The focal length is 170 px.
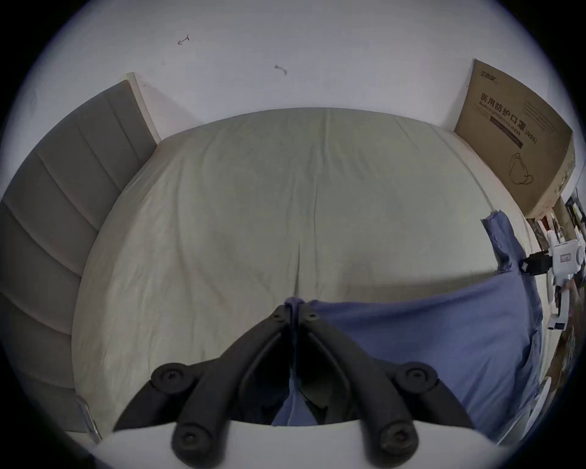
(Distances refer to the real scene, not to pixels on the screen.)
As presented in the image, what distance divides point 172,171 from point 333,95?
0.62 m

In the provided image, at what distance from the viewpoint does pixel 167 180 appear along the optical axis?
1.143 feet

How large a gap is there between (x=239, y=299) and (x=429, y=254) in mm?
270

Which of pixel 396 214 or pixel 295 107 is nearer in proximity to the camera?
pixel 396 214

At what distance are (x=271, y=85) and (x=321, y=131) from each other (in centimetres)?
32.3

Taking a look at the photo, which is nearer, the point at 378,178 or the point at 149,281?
the point at 149,281

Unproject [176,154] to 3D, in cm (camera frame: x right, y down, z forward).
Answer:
(-36.8, -25.3, 42.7)

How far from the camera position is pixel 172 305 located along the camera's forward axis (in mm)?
186

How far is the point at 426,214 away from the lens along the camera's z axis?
244 millimetres

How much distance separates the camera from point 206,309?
0.605 feet

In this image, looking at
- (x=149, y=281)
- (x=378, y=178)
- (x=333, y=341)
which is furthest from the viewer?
(x=378, y=178)

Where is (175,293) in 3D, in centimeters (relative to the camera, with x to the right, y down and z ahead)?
(-16.3, 8.0, 19.5)

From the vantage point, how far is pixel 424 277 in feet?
0.62

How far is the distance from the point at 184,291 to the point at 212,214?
13.2 cm

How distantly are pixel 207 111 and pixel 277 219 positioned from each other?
636 mm

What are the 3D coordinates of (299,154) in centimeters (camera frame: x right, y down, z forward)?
(1.3, -17.2, 34.7)

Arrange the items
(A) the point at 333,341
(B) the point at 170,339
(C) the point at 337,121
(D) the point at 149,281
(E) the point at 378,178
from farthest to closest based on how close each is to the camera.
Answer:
(C) the point at 337,121, (E) the point at 378,178, (D) the point at 149,281, (B) the point at 170,339, (A) the point at 333,341

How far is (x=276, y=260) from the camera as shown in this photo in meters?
0.22

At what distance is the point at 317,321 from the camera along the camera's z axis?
0.278 ft

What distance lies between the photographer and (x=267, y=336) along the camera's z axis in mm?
74

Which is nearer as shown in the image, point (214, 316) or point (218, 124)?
point (214, 316)

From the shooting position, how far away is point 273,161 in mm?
338

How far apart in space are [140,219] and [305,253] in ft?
1.18
